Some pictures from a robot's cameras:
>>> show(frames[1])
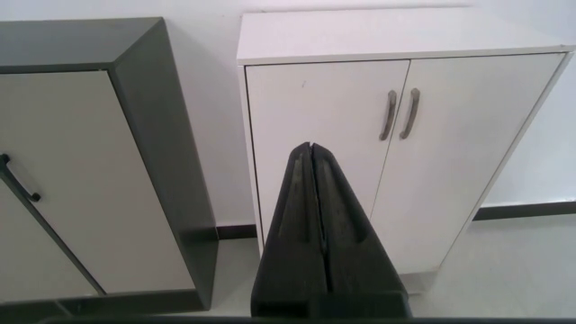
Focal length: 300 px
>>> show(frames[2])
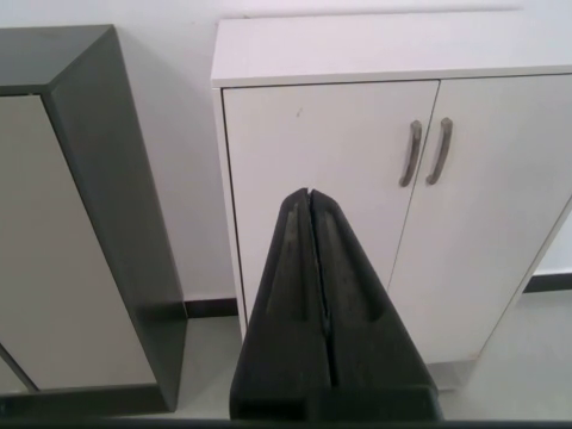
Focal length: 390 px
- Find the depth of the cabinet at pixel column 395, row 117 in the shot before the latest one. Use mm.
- Roughly 466 mm.
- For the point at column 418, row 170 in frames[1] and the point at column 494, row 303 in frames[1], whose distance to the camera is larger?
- The point at column 494, row 303 in frames[1].
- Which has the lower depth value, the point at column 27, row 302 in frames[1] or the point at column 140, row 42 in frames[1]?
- Should be the point at column 140, row 42 in frames[1].
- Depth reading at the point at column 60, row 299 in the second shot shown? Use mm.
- Looks like 576 mm.
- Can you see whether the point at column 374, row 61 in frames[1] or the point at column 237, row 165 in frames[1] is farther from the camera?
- the point at column 237, row 165 in frames[1]
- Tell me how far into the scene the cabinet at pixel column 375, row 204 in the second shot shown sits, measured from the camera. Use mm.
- Close to 508 mm.
